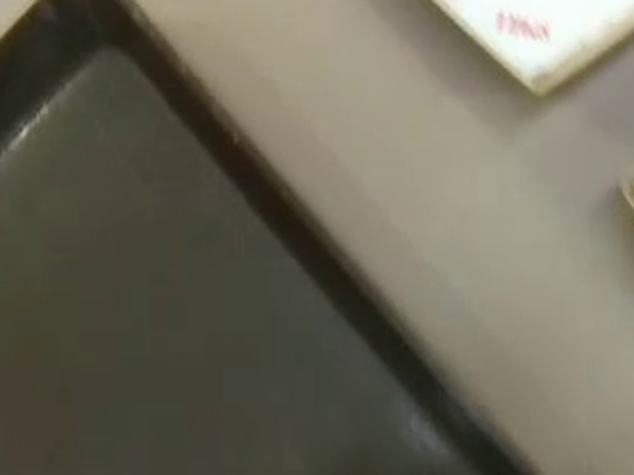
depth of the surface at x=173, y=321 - 30.0 cm
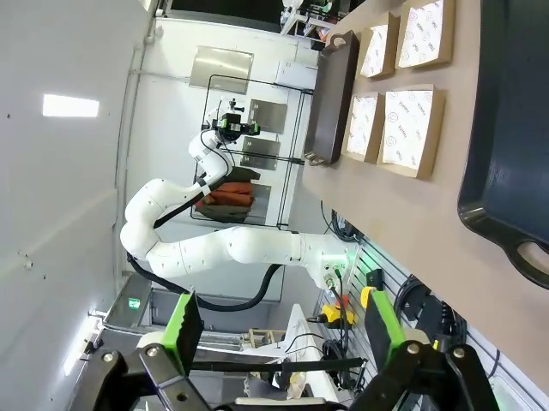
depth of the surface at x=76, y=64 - 216.5 cm
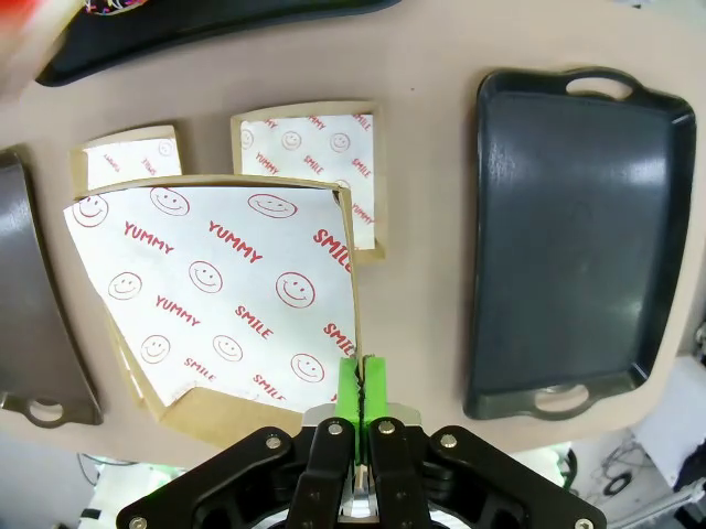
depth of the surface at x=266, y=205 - 13.3 cm
